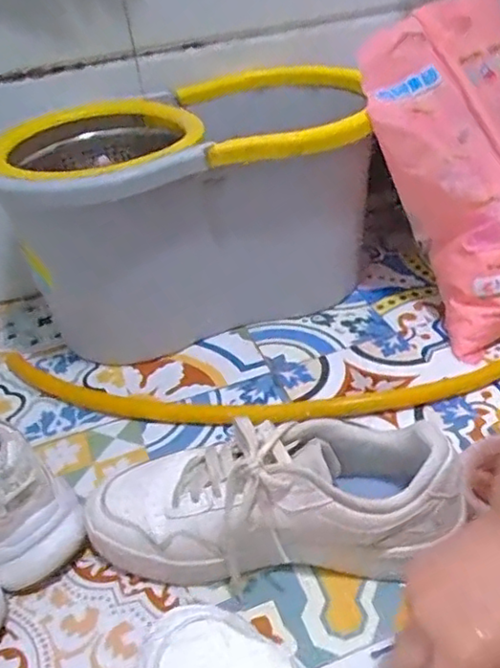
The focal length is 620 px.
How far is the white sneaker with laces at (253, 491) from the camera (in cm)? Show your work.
Opposite edges: (85, 505), (464, 495)
Actual span ~ 28.6 cm
Apparent span = sqrt((464 - 85)**2 + (505 - 495)**2) = 379 px
Distance from the camera = focal length * actual span / apparent span = 620 * 28.6 / 379 = 46.8 cm
